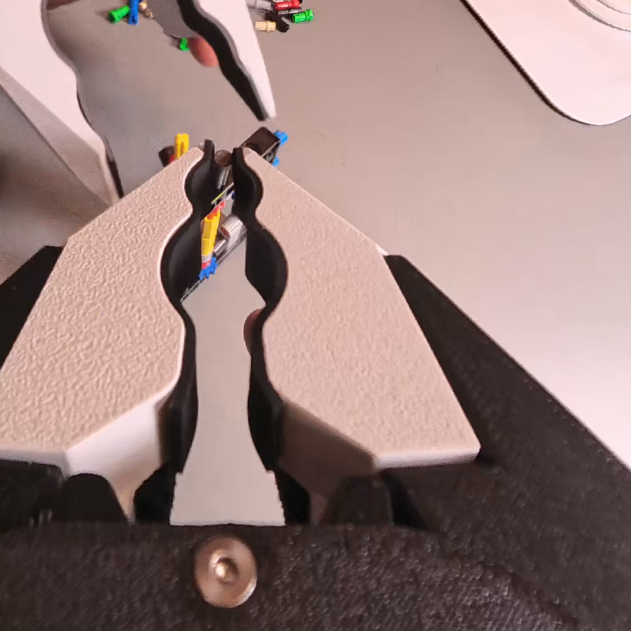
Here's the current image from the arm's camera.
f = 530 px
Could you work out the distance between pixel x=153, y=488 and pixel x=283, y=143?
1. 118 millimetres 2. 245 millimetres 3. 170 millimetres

3

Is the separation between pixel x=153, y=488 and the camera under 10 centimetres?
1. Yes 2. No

2

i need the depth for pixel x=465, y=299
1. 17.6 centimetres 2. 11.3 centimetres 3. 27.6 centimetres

3

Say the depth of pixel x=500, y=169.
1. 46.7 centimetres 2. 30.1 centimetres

2

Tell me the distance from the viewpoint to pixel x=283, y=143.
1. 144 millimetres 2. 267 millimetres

2

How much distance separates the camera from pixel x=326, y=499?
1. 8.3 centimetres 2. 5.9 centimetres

1

